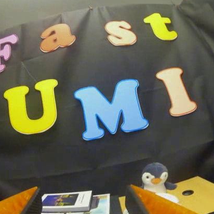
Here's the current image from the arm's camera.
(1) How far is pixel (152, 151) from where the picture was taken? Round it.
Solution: About 84 centimeters from the camera.
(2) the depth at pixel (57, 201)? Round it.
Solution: The camera is 57 centimeters from pixel (57, 201).
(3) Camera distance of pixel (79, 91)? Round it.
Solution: The depth is 91 centimeters.
